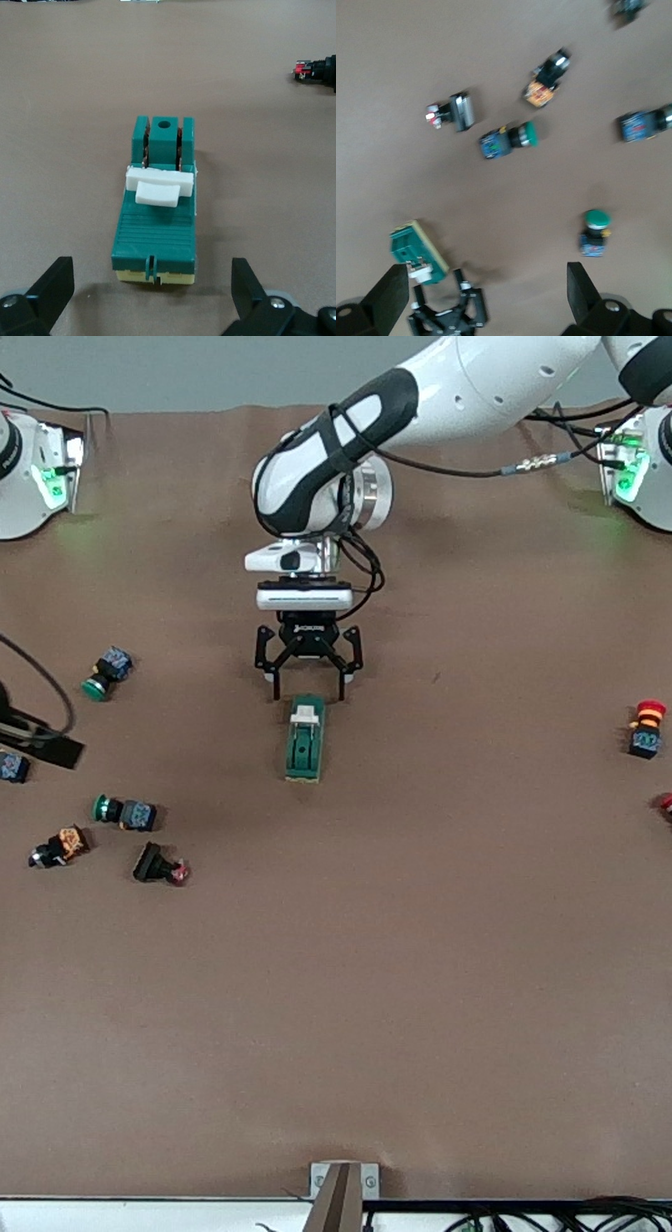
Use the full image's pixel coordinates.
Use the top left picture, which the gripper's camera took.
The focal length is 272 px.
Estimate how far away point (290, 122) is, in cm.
26.6
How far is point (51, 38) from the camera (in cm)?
43.7
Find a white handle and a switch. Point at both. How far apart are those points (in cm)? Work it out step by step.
White handle: at (159, 187), depth ≈ 14.8 cm
Switch: at (157, 203), depth ≈ 14.2 cm
Gap across the image ≈ 0.8 cm
Depth gap = 14.8 − 14.2 = 0.6 cm
Distance = √(gap across the image² + depth gap²) = √(0.8² + 0.6²) = 1.0 cm
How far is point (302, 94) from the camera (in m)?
0.304
